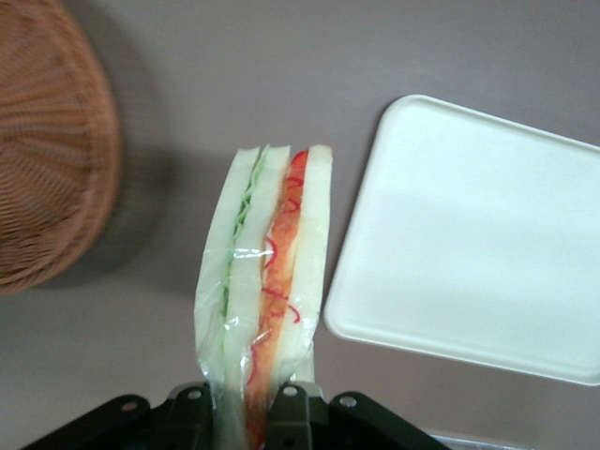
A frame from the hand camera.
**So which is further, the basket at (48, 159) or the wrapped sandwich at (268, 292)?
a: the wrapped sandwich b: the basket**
b

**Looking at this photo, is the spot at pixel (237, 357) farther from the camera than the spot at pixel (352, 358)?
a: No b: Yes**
a

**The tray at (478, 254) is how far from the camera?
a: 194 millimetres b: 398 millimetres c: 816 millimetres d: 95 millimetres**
b

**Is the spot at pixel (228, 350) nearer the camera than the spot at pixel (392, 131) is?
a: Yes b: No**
a

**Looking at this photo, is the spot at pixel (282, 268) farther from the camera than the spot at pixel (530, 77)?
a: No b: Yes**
a

